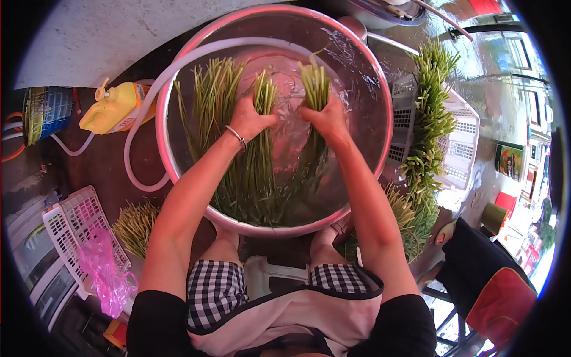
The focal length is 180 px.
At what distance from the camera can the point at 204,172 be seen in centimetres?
28.4

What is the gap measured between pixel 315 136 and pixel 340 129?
0.074 meters

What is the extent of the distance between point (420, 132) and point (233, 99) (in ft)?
1.492

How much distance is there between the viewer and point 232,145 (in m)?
0.316

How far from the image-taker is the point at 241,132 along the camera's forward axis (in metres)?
0.319

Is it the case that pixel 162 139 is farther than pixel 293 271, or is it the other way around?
pixel 293 271

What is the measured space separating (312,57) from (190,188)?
32.7 cm

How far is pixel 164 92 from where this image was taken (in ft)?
1.073

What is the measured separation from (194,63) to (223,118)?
0.159 meters

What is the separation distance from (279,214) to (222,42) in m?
0.427

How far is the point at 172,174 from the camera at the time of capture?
374mm

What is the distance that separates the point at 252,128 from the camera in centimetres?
32.9

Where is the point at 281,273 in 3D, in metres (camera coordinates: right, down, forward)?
(-0.003, 0.357, 0.595)

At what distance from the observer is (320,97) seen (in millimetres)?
335

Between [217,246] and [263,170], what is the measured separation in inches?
8.83

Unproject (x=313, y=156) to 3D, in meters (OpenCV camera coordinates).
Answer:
(0.068, -0.040, 0.403)

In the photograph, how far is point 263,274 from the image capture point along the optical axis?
58.2 cm

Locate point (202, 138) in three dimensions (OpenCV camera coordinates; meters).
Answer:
(-0.176, -0.079, 0.373)

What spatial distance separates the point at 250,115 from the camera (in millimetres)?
326
